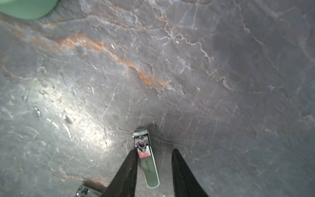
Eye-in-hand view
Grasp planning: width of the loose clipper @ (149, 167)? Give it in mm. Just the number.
13
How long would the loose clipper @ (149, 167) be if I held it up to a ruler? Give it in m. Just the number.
0.056
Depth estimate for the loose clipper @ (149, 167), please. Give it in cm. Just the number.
10.1
